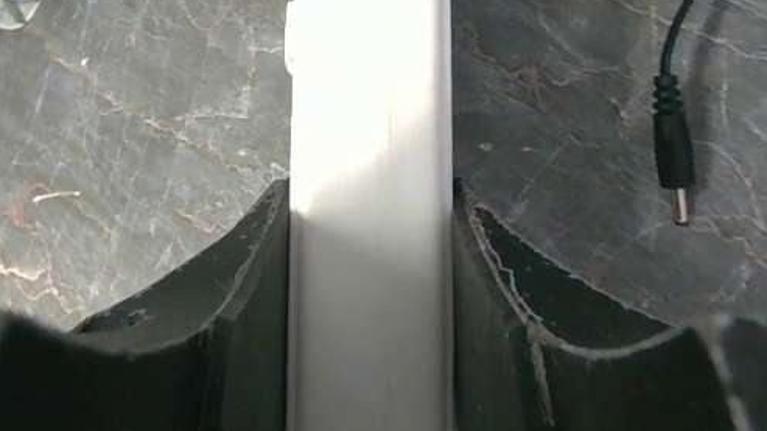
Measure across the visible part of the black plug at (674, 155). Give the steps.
Real size ≈ 3.5 cm
Edges: (667, 74), (680, 225)
Size in the image = √((680 − 667)² + (225 − 74)²) = 152 px
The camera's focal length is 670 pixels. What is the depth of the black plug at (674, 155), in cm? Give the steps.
Depth = focal length × real size / size in the image = 670 × 3.5 / 152 = 15.4 cm
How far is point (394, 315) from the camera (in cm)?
11.6
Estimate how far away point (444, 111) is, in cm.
12.3
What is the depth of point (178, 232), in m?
0.247
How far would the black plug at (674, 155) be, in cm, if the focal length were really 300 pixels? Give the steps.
Depth = focal length × real size / size in the image = 300 × 3.5 / 152 = 6.9 cm
